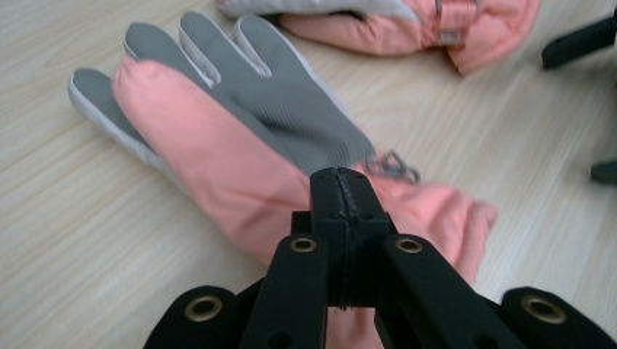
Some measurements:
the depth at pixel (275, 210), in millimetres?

139 millimeters.

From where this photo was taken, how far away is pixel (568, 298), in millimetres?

161 millimeters.

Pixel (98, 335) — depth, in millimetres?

136 millimeters.

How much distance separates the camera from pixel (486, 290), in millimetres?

159 millimeters.

